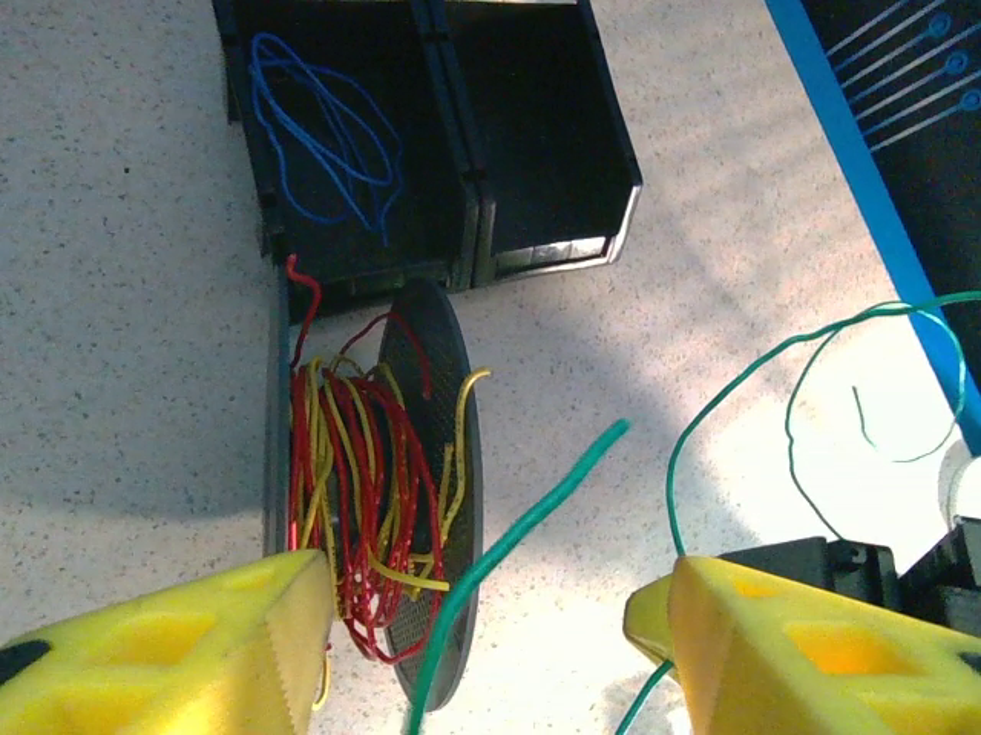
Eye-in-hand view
Query: Tell the distance of the fingers tips to the dark disc at (423,307). (Unit: millimeters)
Result: 182
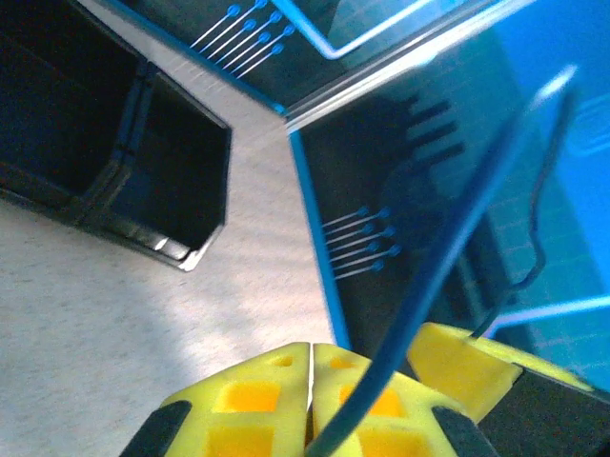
Query: Tell the distance of the fingers tips to the black bin at (71,85). (Unit: millimeters)
Result: 411
